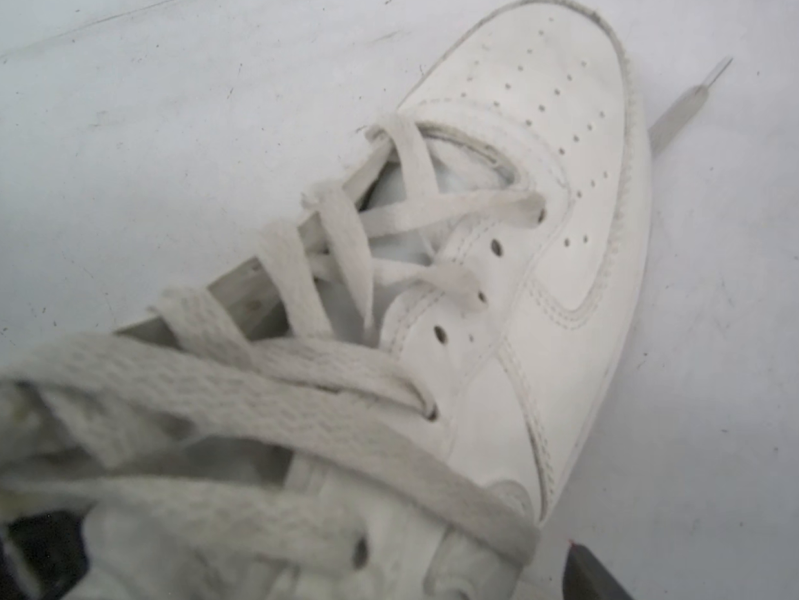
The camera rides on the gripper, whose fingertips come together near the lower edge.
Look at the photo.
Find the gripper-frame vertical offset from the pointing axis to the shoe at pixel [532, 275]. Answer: up: 4.7cm
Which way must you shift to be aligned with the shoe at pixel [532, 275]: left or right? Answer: right
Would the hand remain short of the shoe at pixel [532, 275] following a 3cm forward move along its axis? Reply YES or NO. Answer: YES
